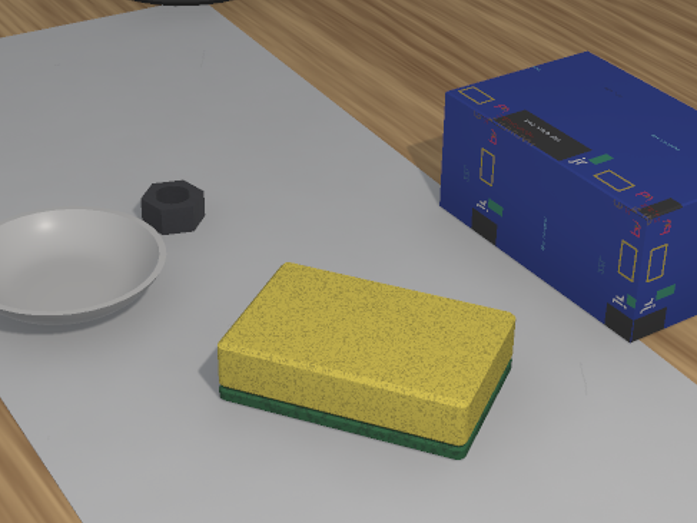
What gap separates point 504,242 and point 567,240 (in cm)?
4.7

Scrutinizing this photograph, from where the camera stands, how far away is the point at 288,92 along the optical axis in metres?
0.826

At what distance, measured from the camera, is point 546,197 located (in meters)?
0.648

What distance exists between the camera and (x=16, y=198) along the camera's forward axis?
72.5 centimetres

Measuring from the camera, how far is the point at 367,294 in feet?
1.995

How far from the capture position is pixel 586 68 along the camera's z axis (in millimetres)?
713

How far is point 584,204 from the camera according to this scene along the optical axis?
62.7 cm

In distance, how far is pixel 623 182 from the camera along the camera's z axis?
61.9cm

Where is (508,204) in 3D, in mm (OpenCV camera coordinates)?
(72, -26, 673)

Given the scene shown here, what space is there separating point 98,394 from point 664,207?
0.782 feet

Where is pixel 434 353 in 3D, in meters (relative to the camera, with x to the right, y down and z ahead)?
(0.033, 0.035, 0.574)

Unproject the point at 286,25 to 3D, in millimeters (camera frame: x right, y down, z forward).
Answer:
(-37, -142, 905)

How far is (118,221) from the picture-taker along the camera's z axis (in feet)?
2.217

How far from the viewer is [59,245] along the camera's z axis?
2.219ft
